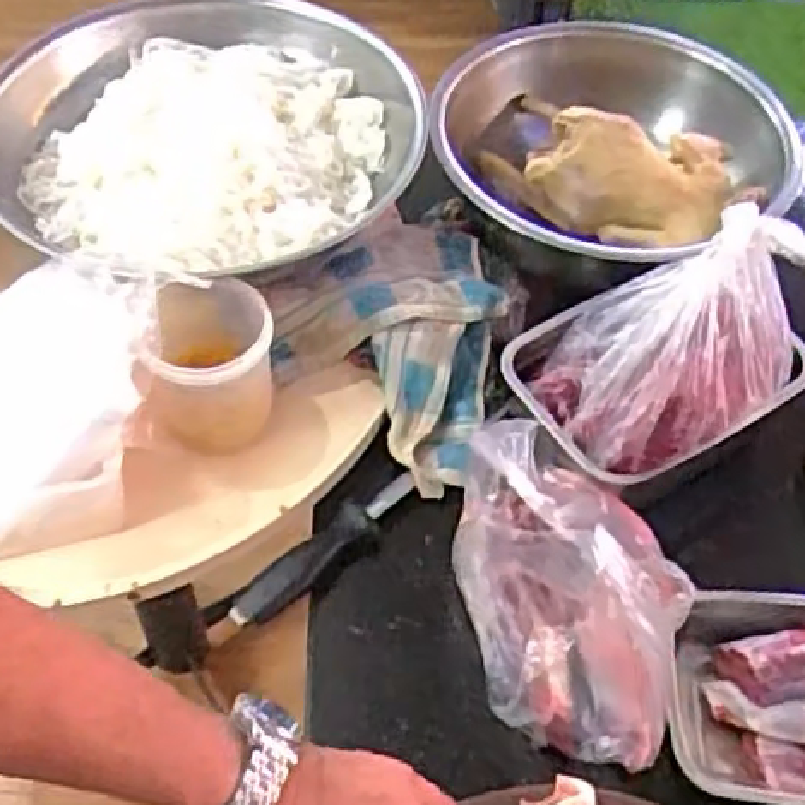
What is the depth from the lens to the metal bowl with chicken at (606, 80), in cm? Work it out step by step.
Edge pixels: (433, 153), (802, 153)
Actual span across the view ~ 32.9 cm
Apparent span = 802 - 433 = 369 px
Focal length ~ 1020 px
Distance from the camera = focal length * actual span / apparent span = 1020 * 32.9 / 369 = 90.9 cm
